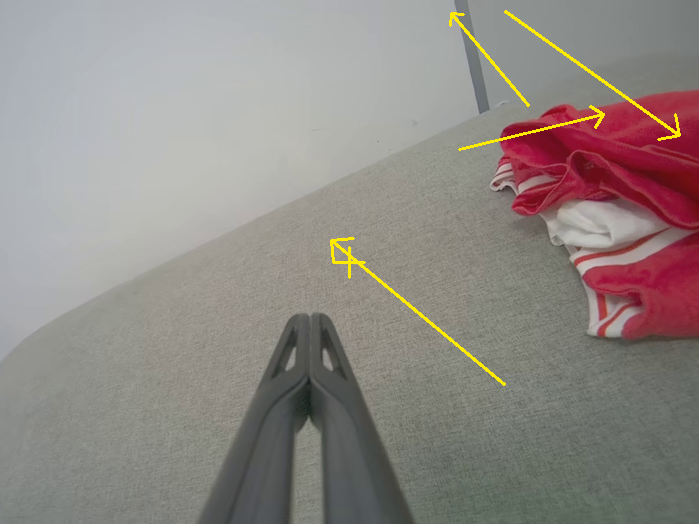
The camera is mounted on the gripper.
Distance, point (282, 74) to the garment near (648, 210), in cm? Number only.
53
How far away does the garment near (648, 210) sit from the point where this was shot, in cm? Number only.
19
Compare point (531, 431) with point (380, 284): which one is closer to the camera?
point (531, 431)
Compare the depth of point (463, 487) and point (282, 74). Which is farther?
point (282, 74)
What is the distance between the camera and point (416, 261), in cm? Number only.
28
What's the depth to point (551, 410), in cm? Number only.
18
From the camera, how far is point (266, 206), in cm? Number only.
69
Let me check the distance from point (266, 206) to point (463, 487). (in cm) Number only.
60
